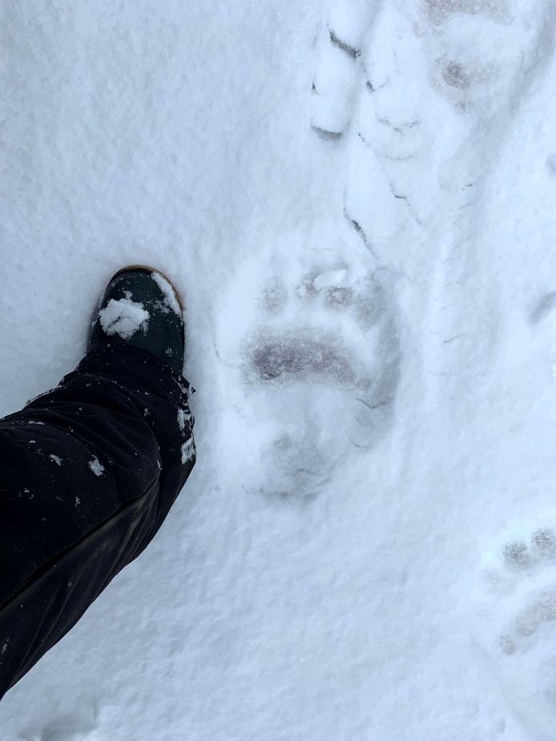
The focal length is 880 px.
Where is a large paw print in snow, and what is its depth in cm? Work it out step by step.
Location: (307, 371)
Opposite edges: (288, 493), (324, 260)
Apparent span = √((324 - 288)² + (493 - 260)²) = 236 px
Real span ≈ 29.2 cm
Distance from the camera = focal length · real span / apparent span = 880 · 29.2 / 236 = 108.9 cm
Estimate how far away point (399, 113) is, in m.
1.050
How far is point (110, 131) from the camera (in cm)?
102.9
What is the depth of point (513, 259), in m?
1.052
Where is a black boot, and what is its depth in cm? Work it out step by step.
Location: (142, 316)
Opposite edges: (109, 283), (183, 356)
Apparent span = √((183 - 109)² + (356 - 283)²) = 104 px
Real span ≈ 12.4 cm
Distance from the camera = focal length · real span / apparent span = 880 · 12.4 / 104 = 104.9 cm
